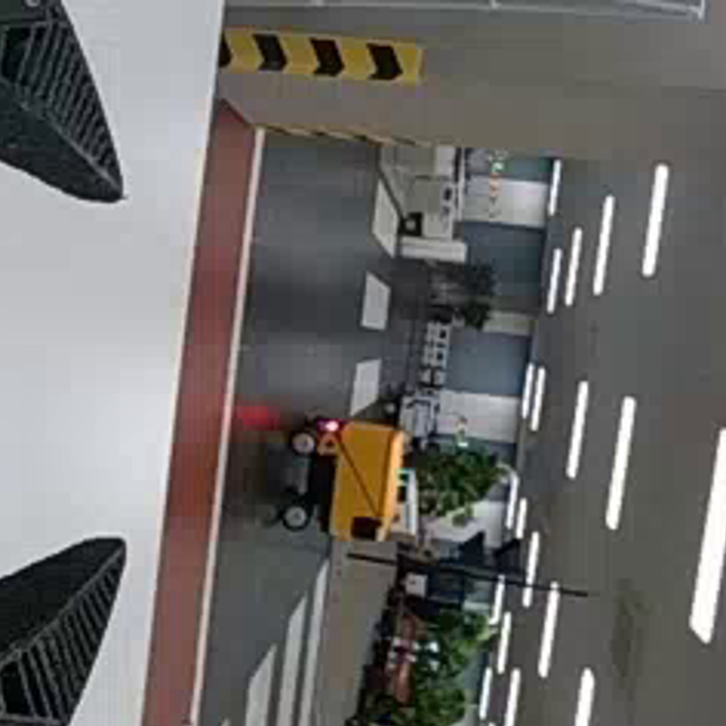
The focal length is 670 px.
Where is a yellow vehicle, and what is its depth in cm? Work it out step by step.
Pixel: (358, 493)
Edges: (345, 540), (362, 421)
Span in the image = sqrt((362 - 345)^2 + (540 - 421)^2) = 120 px
Actual span: about 78.7 cm
Distance = focal length * actual span / span in the image = 670 * 78.7 / 120 = 439.4 cm
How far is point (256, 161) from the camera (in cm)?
324.2
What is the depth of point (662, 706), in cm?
449.2
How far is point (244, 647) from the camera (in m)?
4.099
